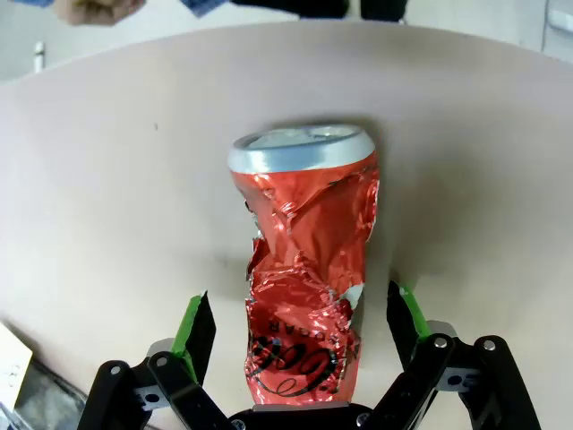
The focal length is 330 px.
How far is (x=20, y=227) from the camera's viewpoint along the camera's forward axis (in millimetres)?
222

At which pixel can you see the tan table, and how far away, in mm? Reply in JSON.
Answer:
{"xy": [108, 179], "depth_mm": 170}

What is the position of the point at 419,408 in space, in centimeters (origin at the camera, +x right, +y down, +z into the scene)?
(3.6, 4.7, 6.9)

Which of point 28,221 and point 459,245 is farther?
point 28,221

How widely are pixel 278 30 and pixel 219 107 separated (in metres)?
0.043

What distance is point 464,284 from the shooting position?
0.124m

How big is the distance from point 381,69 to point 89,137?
15.7 centimetres

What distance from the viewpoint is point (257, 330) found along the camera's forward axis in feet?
0.375

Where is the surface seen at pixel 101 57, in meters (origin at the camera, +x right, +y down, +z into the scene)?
(-0.094, -0.088, 0.140)

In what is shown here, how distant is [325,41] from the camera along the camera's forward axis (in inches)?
4.49

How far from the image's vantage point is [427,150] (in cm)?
11.5

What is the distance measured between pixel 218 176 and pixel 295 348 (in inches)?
3.31

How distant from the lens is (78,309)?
240 millimetres

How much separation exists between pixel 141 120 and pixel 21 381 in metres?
0.390

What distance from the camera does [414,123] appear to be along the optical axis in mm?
113

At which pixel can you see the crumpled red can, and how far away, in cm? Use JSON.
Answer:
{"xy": [303, 287], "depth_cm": 10.6}

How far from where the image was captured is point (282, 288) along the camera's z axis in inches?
4.22

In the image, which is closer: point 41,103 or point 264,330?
point 264,330
